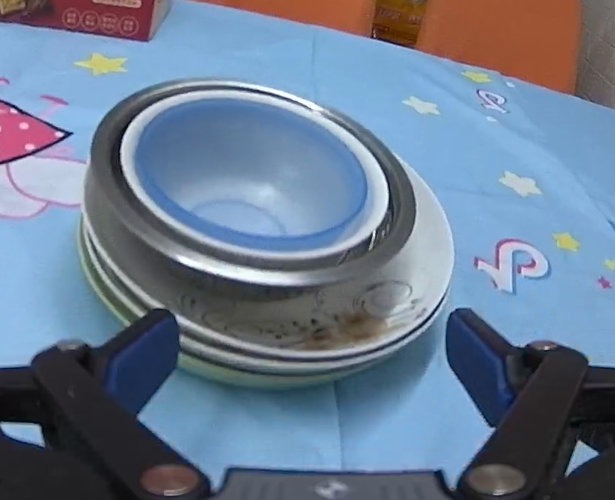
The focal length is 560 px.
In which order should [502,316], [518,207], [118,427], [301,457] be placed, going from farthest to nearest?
1. [518,207]
2. [502,316]
3. [301,457]
4. [118,427]

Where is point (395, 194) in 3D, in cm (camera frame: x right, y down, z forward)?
(4.0, -2.5, 24.9)

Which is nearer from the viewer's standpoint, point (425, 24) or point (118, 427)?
point (118, 427)

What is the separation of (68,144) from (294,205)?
0.534 ft

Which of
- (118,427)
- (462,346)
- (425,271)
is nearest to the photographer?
(118,427)

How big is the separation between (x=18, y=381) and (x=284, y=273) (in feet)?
0.38

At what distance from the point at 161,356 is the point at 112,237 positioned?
0.09m

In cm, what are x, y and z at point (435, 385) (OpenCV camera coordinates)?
(5.8, 6.4, 24.8)

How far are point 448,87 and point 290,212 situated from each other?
0.37 meters

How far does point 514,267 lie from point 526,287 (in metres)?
0.02

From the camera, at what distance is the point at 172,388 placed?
0.708 ft

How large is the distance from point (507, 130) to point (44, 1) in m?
0.47

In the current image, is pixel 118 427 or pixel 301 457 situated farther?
pixel 301 457

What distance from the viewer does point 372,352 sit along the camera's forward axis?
0.21 meters

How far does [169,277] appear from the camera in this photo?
0.647 feet

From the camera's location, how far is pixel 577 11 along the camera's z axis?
1038mm

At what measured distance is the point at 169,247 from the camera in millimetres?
191

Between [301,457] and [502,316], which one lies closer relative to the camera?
[301,457]

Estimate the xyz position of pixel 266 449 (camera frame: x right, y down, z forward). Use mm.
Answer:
(-16, 77, 204)

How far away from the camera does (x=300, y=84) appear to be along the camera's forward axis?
1.605 feet

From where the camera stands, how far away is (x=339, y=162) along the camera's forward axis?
0.26 metres

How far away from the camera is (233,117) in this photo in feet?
0.88

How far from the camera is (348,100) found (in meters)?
0.49
